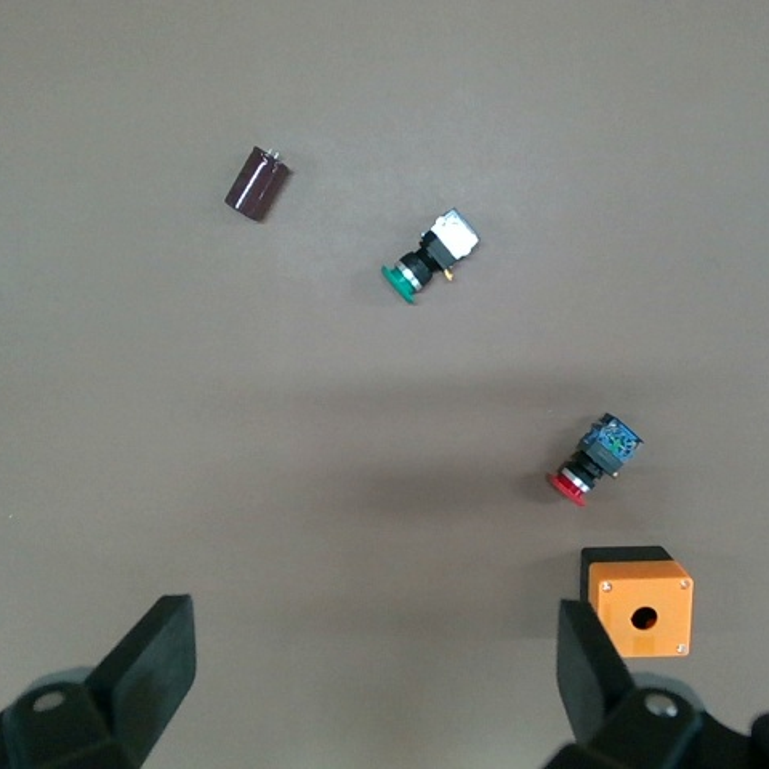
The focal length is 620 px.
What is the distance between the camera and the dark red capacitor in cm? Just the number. 49.1
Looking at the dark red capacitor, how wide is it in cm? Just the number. 3.1
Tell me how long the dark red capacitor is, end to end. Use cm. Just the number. 5.4
